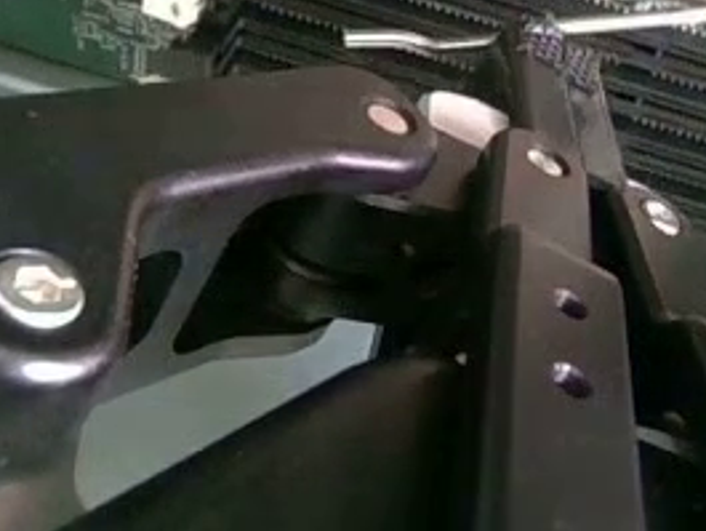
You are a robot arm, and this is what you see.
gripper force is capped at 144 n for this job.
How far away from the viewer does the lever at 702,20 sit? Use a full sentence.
In this image, the depth of the lever at 702,20 is roughly 16.6 cm.
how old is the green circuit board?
can't tell that from a photo
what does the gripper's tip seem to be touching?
looks like a thin silvery metal rod
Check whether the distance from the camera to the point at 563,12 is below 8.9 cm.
No
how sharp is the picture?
it's fairly soft and a bit blurry, without much fine detail.
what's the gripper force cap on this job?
the force cap is 144 n.
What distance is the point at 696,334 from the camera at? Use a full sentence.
Along the camera's viewing axis, the point at 696,334 is 10.2 cm out.
